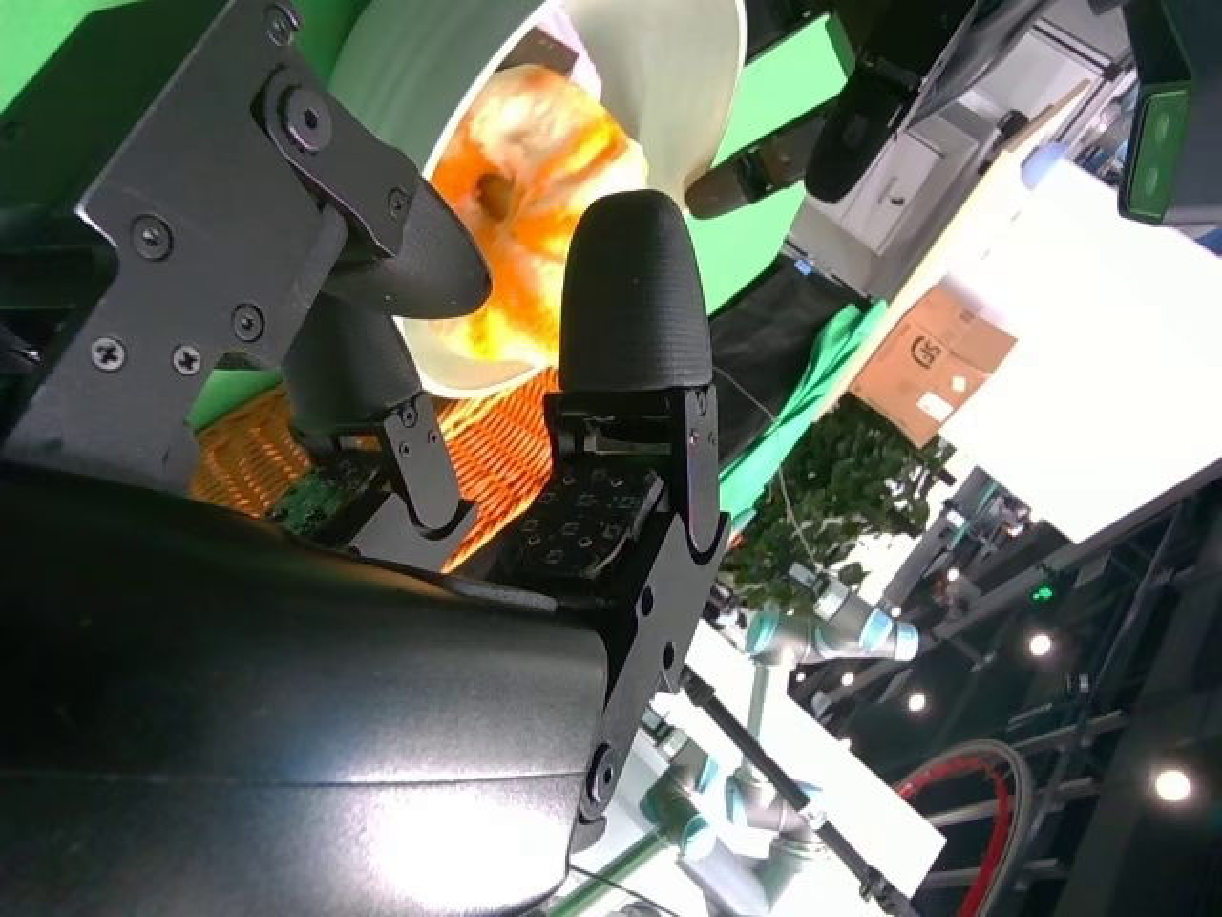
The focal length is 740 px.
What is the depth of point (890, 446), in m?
4.022
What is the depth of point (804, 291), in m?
1.296
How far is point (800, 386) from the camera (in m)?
1.238
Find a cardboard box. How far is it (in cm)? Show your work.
Position in the image: (940, 352)
Edge pixels: (888, 417), (975, 310)
Size in pixels = √((975 - 888)² + (417 - 310)²) = 138 px
Actual size ≈ 40.5 cm
Distance = focal length × actual size / size in pixels = 740 × 40.5 / 138 = 217.2 cm
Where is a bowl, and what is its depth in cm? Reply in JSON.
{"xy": [690, 86], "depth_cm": 33.1}
